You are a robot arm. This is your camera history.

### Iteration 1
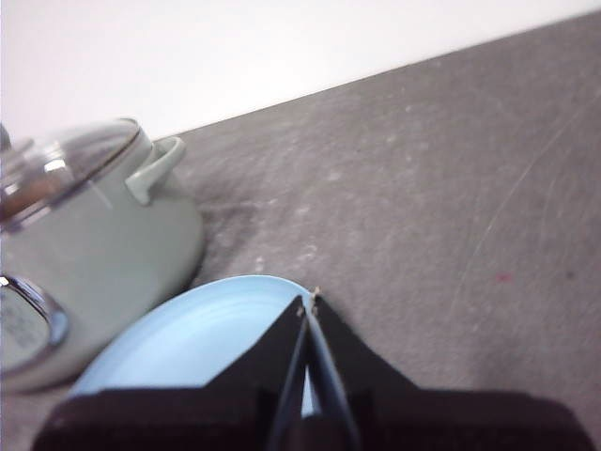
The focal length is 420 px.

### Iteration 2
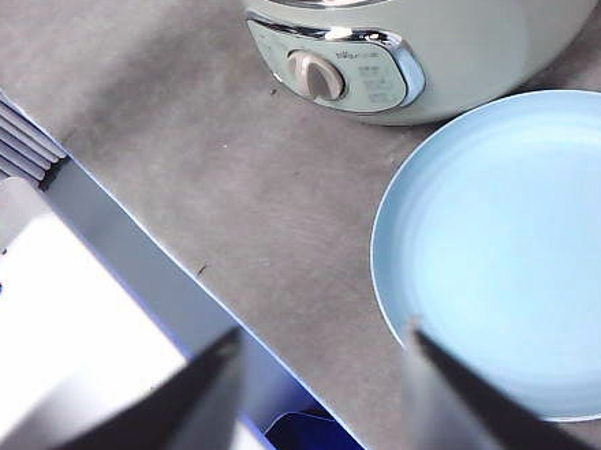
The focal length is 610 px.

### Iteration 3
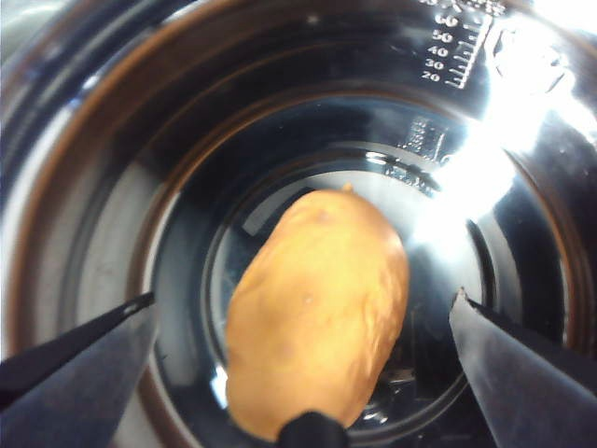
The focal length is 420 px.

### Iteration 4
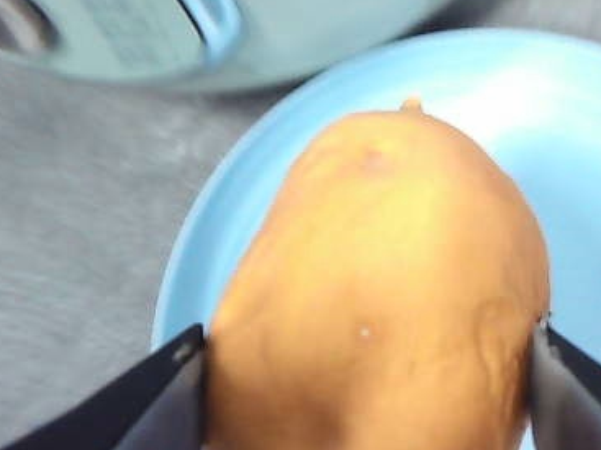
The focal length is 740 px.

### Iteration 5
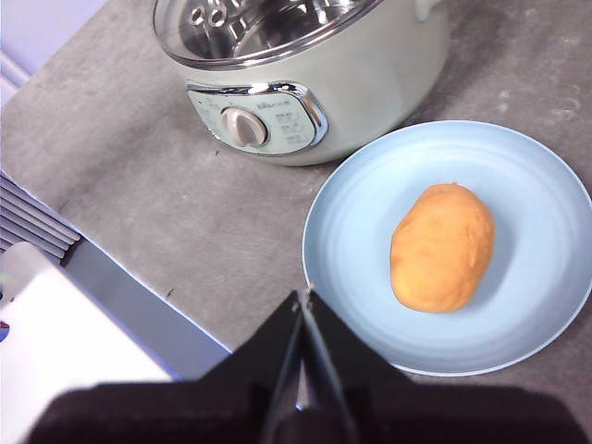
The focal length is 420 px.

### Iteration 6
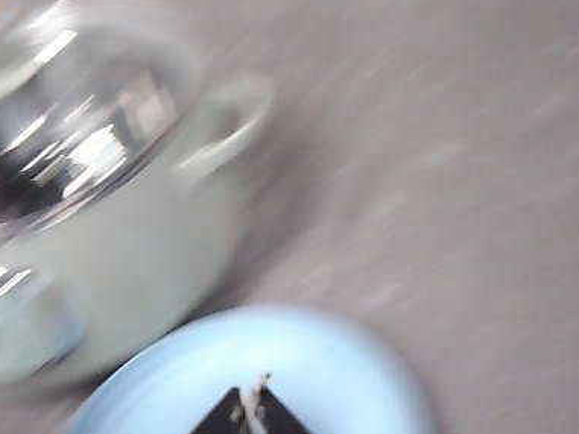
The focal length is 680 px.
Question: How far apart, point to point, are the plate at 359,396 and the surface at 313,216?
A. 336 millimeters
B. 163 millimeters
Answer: B

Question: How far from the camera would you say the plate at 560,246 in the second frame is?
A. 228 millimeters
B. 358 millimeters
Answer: B

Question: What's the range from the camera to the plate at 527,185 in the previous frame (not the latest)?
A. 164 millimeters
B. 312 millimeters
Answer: B

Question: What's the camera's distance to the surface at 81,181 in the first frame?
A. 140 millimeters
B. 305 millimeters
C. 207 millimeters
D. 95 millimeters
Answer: B

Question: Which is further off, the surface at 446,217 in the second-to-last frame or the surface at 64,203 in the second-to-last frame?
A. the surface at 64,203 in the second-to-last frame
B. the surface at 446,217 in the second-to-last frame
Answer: A

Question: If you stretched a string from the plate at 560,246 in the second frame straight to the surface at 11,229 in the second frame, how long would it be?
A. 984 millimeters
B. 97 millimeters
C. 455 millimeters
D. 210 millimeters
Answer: C

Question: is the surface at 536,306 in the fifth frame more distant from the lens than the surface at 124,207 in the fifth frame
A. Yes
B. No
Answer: B

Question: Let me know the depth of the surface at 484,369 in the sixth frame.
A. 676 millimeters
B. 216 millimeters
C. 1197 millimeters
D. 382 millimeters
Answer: D

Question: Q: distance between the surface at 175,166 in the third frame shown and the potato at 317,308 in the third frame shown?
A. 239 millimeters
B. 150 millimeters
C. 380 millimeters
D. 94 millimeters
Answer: D

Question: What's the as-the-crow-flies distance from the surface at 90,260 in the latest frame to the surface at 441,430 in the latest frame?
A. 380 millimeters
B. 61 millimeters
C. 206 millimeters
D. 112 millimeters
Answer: C

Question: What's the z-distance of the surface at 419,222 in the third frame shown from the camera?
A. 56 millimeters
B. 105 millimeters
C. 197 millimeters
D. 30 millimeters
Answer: C

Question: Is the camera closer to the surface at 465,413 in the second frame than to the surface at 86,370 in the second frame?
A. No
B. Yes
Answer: B

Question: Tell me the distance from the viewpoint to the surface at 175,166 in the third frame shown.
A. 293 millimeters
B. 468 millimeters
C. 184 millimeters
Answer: C

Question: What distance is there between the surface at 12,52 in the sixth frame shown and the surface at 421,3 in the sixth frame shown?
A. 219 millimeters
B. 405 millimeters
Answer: B

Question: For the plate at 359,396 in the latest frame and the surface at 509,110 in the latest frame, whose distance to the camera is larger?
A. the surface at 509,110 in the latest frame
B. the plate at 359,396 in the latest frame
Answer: A

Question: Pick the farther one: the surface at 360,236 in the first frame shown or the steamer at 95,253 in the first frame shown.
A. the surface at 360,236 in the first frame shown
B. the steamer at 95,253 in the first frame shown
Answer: A

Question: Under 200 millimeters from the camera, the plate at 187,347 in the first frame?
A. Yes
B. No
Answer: B

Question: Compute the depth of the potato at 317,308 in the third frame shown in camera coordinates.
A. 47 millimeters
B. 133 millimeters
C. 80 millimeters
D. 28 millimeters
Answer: B

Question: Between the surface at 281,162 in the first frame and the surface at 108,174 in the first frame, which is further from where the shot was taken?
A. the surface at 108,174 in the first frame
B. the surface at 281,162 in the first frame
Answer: B

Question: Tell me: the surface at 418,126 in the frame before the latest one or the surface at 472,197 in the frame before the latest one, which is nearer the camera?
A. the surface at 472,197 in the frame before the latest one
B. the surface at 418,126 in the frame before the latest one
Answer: A

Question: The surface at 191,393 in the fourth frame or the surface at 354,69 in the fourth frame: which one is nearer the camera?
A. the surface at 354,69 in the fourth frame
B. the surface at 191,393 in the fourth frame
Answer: B

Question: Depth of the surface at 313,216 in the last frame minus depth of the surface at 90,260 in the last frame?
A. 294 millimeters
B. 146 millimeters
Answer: B

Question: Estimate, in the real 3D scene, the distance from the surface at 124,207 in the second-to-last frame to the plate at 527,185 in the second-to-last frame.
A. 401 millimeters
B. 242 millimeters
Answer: A

